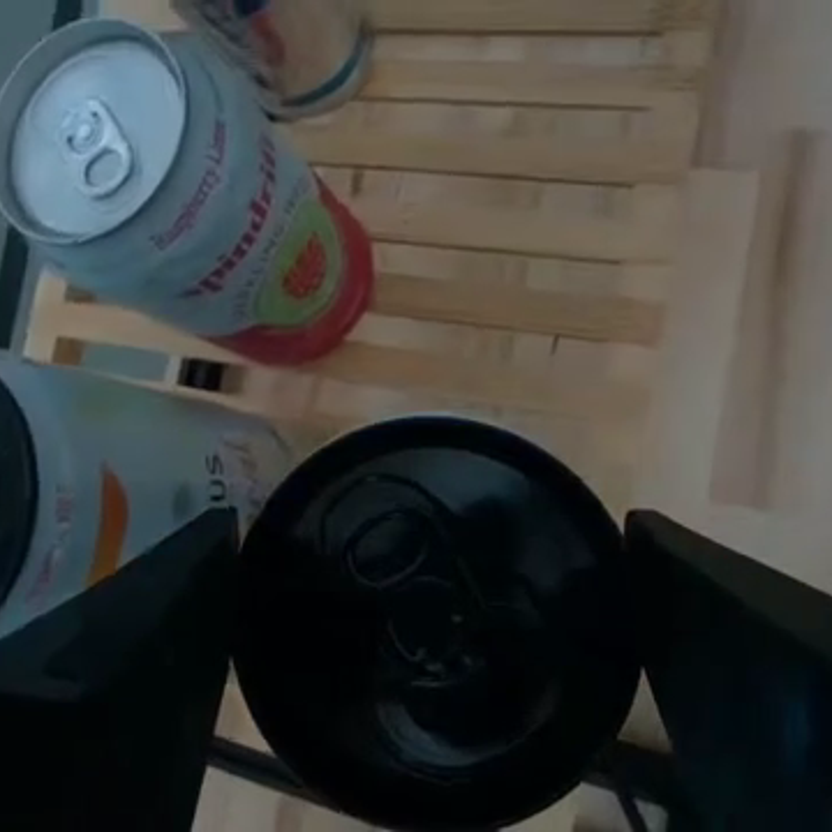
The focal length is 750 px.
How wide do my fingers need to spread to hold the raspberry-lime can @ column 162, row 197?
58 millimeters
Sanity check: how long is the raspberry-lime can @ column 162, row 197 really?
120 millimeters
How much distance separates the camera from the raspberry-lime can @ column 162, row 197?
160 millimeters
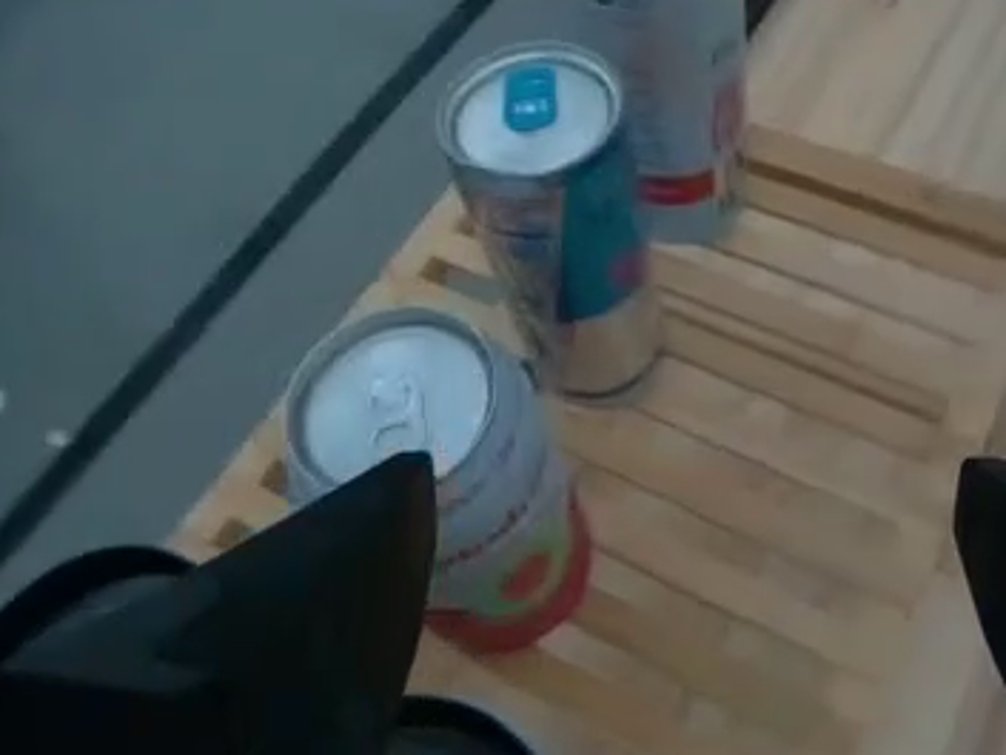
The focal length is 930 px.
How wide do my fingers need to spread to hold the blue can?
47 millimeters
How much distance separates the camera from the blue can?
248 millimeters
